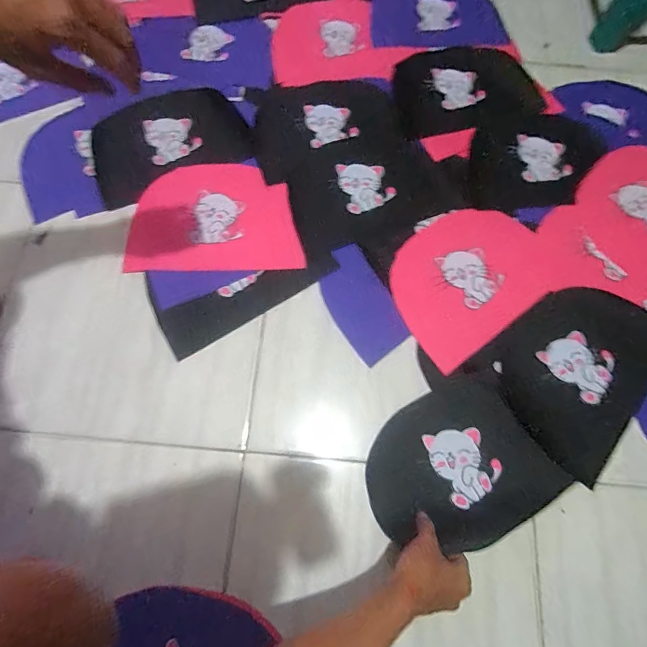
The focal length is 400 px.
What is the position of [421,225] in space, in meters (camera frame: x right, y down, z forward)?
(0.167, -0.167, 0.681)

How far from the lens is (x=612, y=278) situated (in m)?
0.658

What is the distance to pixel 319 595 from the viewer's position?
508mm

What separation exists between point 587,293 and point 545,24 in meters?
0.606

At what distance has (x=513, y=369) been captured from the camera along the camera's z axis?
606mm

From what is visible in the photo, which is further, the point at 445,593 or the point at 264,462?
the point at 264,462

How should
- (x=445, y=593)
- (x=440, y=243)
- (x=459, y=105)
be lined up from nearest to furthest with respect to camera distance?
(x=445, y=593)
(x=440, y=243)
(x=459, y=105)

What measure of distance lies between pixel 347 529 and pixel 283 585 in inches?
4.12

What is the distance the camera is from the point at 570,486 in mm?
554

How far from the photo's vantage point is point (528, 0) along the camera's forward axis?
84.7 cm

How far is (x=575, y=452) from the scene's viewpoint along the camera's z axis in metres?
0.572

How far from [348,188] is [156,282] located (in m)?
0.360

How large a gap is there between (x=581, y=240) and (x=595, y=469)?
1.210 ft

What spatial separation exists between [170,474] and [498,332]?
0.523 m

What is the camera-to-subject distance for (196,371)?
1.942 ft

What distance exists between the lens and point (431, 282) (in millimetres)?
650

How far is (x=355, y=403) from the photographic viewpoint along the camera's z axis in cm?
58.8

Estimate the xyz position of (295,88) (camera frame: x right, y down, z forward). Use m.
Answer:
(-0.055, -0.457, 0.778)

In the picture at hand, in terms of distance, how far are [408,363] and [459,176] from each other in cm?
36.8

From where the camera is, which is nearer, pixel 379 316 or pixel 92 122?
pixel 379 316

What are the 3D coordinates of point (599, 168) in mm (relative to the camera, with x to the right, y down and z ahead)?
(500, -282, 724)

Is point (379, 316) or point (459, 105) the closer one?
point (379, 316)

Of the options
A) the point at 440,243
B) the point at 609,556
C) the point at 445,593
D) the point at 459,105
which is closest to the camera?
the point at 445,593
